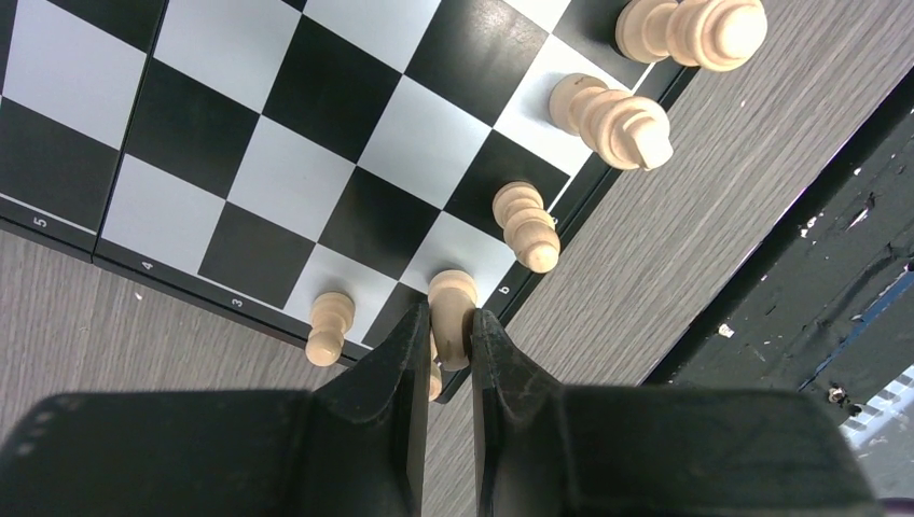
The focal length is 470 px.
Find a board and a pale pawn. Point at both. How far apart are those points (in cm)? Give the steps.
Board: at (303, 134), depth ≈ 14.4 cm
Pale pawn: at (525, 221), depth ≈ 13.2 cm
Gap across the image ≈ 7.3 cm
Depth gap = 14.4 − 13.2 = 1.2 cm
Straight-line distance = √(gap across the image² + depth gap²) = √(7.3² + 1.2²) = 7.4 cm
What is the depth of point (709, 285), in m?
0.201
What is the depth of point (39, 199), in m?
0.148
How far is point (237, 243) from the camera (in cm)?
15.9
